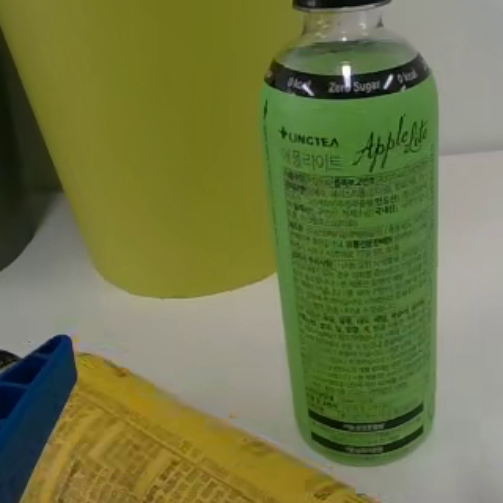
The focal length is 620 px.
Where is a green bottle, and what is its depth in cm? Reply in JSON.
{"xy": [351, 132], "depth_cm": 18.9}
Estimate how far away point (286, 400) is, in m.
0.296
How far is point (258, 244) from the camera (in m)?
0.372
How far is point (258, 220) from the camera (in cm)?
36.5
